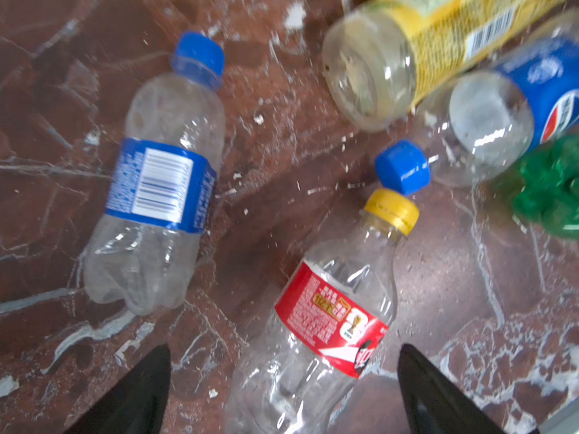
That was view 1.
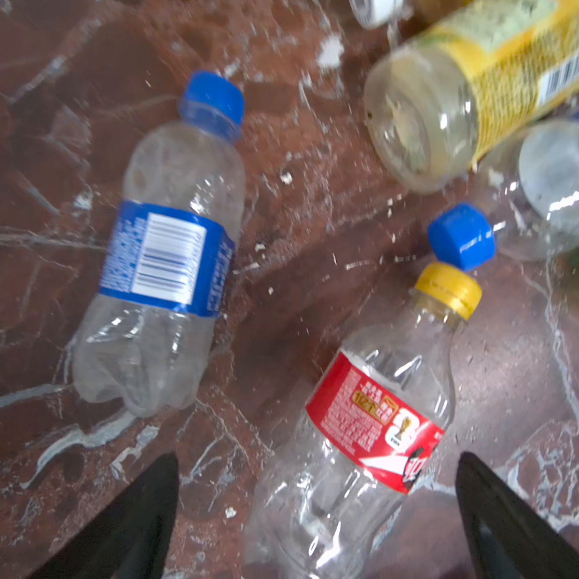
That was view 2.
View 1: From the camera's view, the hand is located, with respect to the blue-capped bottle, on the right.
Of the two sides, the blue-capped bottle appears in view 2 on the left.
